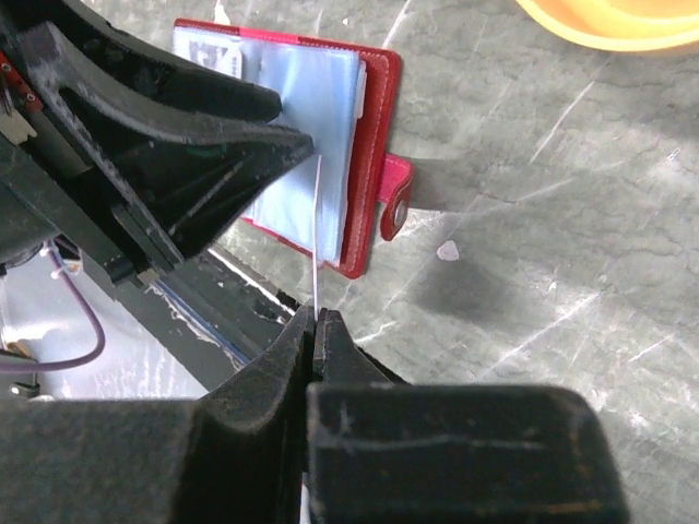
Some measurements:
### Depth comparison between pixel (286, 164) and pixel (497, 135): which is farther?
Pixel (286, 164).

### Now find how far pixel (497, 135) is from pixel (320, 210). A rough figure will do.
Approximately 9 centimeters.

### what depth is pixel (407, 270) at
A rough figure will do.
Approximately 22 centimeters.

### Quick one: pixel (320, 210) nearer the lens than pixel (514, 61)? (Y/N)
N.

